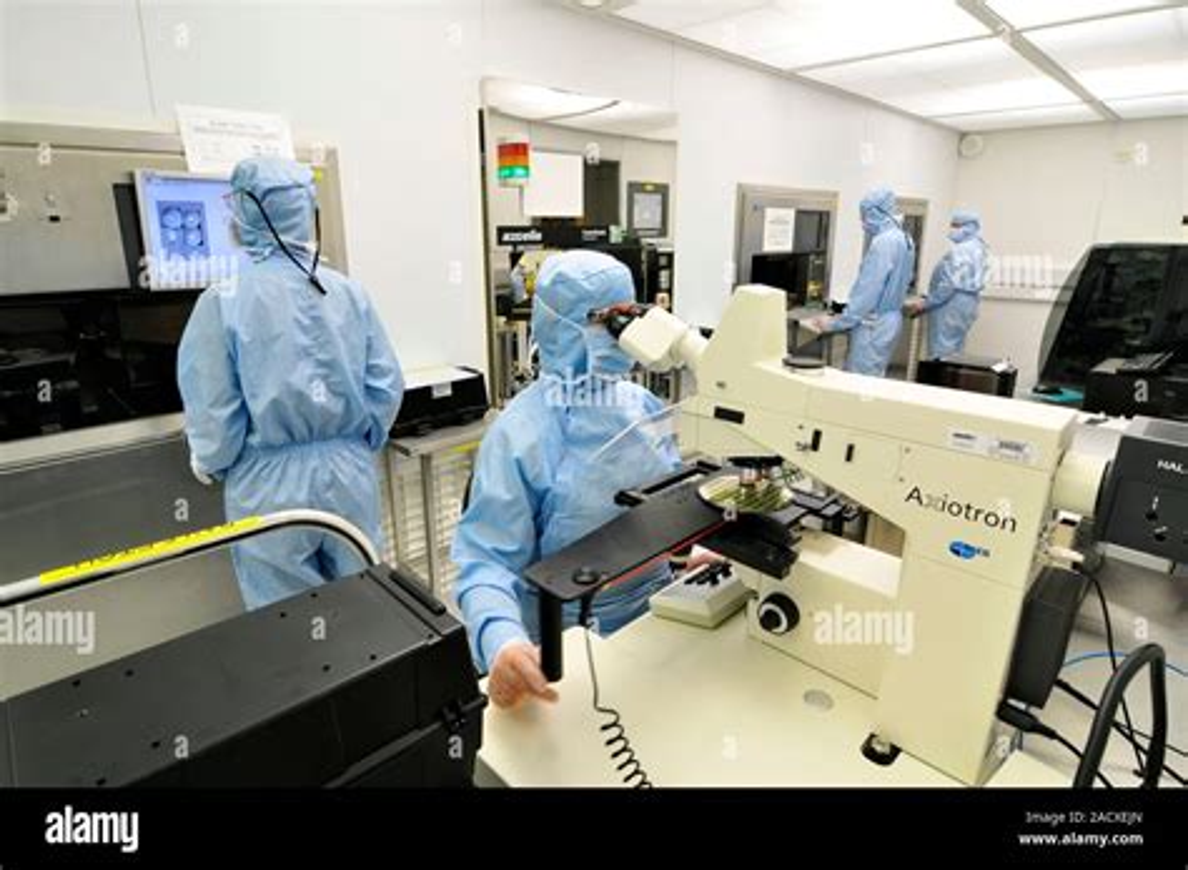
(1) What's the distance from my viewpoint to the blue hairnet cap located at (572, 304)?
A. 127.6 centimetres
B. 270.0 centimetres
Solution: A
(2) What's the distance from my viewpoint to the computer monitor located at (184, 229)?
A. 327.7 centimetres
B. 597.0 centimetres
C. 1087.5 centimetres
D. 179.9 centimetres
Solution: D
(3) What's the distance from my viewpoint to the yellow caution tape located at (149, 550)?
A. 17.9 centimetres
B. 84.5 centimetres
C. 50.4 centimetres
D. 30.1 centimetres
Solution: B
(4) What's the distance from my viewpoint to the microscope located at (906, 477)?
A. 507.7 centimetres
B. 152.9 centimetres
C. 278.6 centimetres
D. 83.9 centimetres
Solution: D
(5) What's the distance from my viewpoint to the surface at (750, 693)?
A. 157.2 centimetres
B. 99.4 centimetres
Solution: B
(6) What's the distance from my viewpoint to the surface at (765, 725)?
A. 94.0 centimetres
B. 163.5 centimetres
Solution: A
